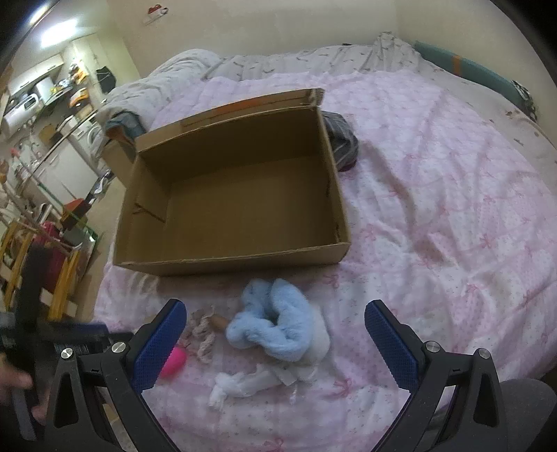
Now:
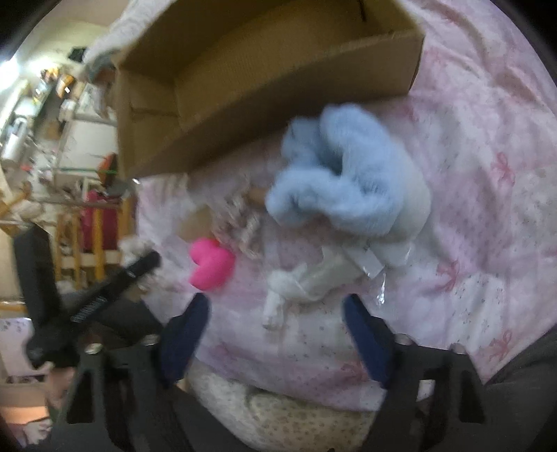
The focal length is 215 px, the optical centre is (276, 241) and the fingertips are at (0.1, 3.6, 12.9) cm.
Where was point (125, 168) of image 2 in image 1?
[116, 259]
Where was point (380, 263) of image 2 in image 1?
[293, 377]
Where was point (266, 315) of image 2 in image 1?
[212, 400]
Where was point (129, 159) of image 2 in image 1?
[122, 253]
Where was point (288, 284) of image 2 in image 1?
[230, 383]
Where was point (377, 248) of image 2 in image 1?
[292, 368]
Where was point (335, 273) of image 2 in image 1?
[263, 381]
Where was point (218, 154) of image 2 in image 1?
[190, 276]
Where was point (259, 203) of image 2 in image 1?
[216, 326]
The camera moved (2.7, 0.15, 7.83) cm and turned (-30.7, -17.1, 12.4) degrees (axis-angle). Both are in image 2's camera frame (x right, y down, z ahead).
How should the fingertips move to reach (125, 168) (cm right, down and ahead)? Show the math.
Same point in image 1: (116, 259)
Lens distortion: too large to triangulate
Depth by eye ~ 18.4 cm
Right of the camera ~ -16.8 cm
Down from the camera ~ -8.1 cm
From the fingertips = (right, down, depth) - fingertips = (-16.8, -8.1, 18.4) - (0.1, 3.6, 12.9) = (-16.9, -11.7, 5.5) cm
Between the fingers? no
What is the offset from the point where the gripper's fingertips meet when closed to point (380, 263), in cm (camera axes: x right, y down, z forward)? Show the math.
Same point in image 1: (293, 377)
Lens distortion: too large to triangulate
Depth by eye ~ 12.3 cm
Right of the camera ~ 6.5 cm
Down from the camera ~ 1.4 cm
From the fingertips = (right, down, depth) - fingertips = (6.5, 1.4, 12.3) - (0.1, 3.6, 12.9) = (6.4, -2.2, -0.6) cm
Between the fingers? no
